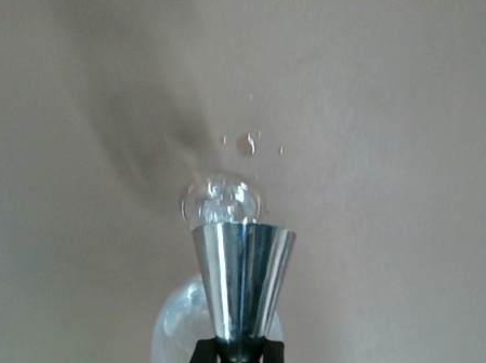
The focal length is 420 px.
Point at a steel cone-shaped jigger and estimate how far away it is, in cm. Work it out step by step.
Location: (244, 257)
Opposite edges: (244, 224), (244, 361)
Size in the image = 361 - 224 = 137 px
Real size: about 4.9 cm
Depth = focal length * real size / size in the image = 420 * 4.9 / 137 = 15.0 cm
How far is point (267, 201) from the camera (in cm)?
36.1
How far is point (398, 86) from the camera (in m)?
0.309
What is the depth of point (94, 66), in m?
0.285
